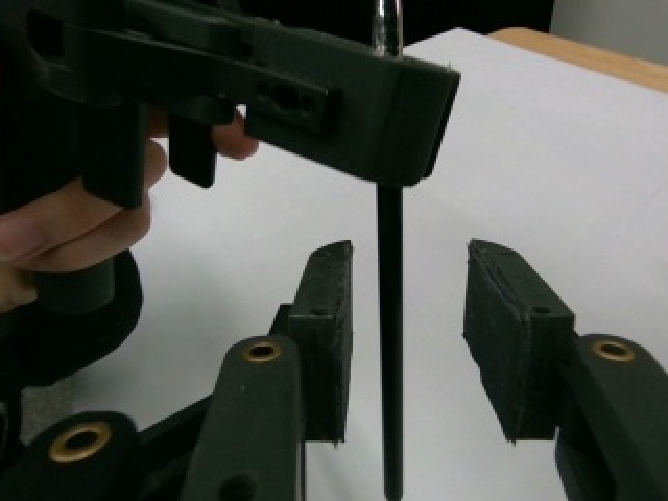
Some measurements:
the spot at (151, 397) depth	24.5 centimeters
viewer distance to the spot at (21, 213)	15.3 centimeters
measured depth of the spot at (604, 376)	6.1 centimeters
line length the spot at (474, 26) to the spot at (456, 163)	112.9 centimeters
